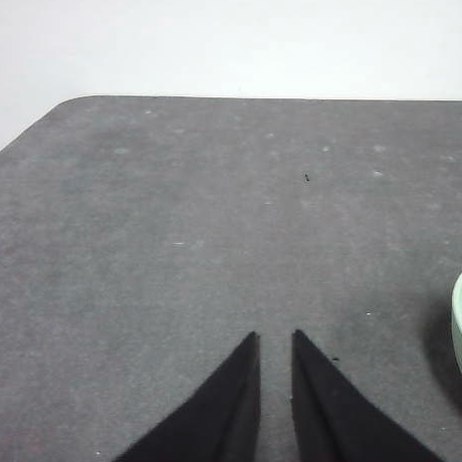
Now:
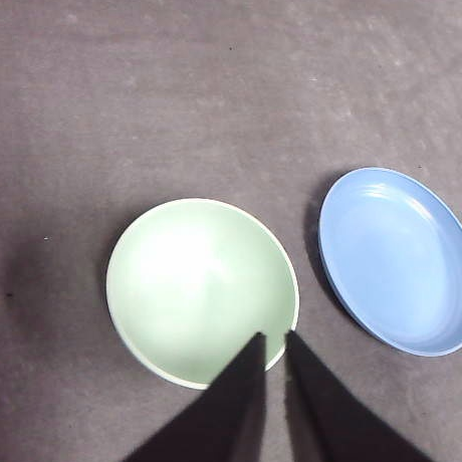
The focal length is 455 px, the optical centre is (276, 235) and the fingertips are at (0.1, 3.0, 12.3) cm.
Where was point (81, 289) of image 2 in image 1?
[411, 364]
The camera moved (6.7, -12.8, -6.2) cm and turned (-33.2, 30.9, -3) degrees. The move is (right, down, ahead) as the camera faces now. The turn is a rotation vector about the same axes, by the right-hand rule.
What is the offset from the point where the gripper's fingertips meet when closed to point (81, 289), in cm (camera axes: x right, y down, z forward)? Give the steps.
Match in image 1: (411, 364)
Lens distortion: small
With the camera's turn undone = (411, 364) rotated by (33.2, -30.9, 3) degrees = (152, 86)
Parallax in y = 86 - 289 = -203 px
Pixels from centre = 86 - 235 = -149 px
Depth = (focal length * move down - pixels from centre * move ahead) / parallax = (455 * (-12.8) - (-149) * (-6.2)) / (-203) = (-5824 - 923.8) / (-203) = -6747.8 / (-203) = 33.2 cm
Right of the camera = (x - centre x) * depth / focal length = (81 - 276) * 33.2 / 455 = -14.2 cm
Down from the camera = (y - centre y) * depth / focal length = (289 - 235) * 33.2 / 455 = 3.9 cm
From the fingertips = (right, down, depth) - fingertips = (-14.2, 3.9, 33.2) - (0.1, 3.0, 12.3) = (-14.3, 0.9, 20.9) cm
Would closing now pinch that exact spot? no
